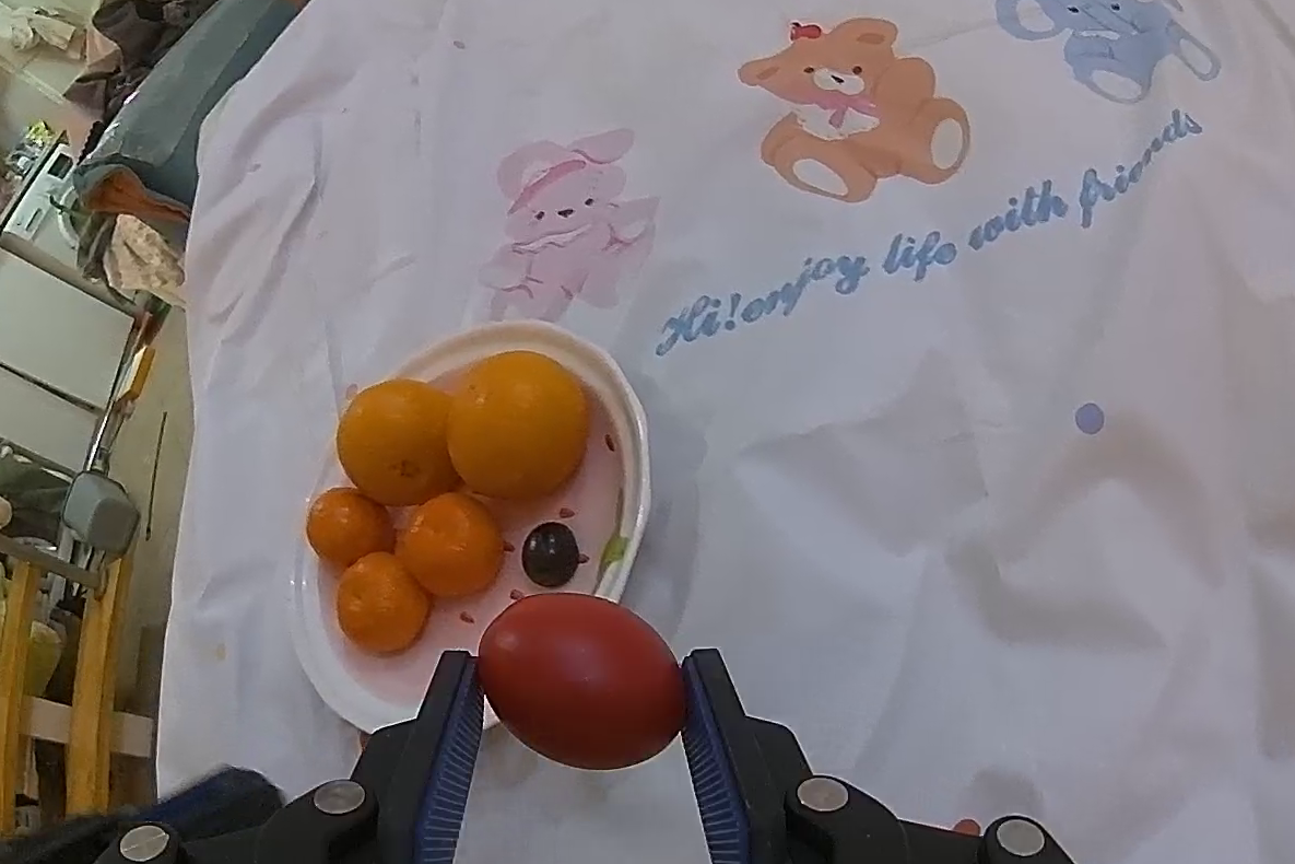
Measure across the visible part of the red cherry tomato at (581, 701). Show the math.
Actual span ≈ 3.1 cm
Edges: (581, 594), (581, 768)
Span in pixels = 768 − 594 = 174 px
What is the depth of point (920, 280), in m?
0.227
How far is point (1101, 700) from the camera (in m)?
0.148
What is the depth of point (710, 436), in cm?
25.2
